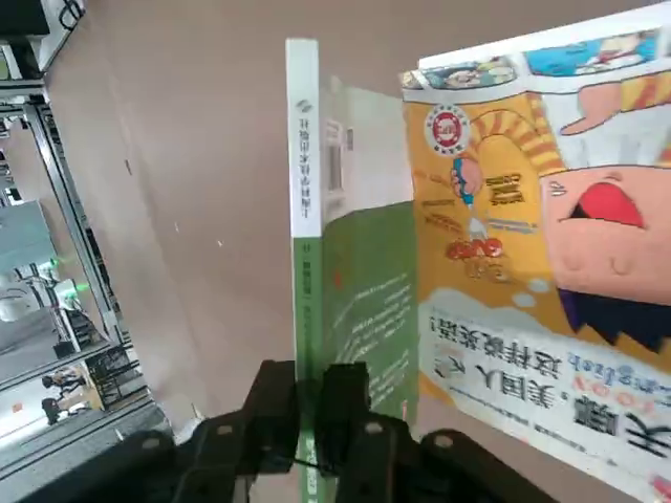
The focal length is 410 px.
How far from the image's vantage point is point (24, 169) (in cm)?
259.1

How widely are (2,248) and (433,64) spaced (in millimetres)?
3205

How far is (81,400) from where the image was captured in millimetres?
5897

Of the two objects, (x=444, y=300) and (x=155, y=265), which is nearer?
(x=444, y=300)

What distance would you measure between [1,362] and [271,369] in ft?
19.797

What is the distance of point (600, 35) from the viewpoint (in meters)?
0.171

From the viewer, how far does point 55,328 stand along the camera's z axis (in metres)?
5.255

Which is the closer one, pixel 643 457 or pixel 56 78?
pixel 643 457

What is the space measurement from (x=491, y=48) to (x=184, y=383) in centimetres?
113.0

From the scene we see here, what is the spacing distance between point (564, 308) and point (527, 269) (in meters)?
0.028

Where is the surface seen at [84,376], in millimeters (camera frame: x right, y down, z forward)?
(-3815, 1816, 6030)

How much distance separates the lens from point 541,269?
0.724ft

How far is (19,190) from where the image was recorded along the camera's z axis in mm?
3159

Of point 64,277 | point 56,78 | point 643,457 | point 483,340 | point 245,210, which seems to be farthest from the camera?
point 64,277

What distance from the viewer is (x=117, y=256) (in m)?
1.252

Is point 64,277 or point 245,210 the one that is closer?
point 245,210

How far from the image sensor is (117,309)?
229.4cm

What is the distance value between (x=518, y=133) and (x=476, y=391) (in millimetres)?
174

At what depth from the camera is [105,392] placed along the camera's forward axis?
5991 mm

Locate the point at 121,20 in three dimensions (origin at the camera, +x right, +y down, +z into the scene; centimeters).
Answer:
(-34.3, -37.2, 63.4)

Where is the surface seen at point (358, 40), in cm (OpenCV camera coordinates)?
(1.4, -16.0, 29.8)

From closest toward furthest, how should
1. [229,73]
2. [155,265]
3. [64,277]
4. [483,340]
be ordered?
[483,340] → [229,73] → [155,265] → [64,277]

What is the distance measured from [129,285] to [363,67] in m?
1.186
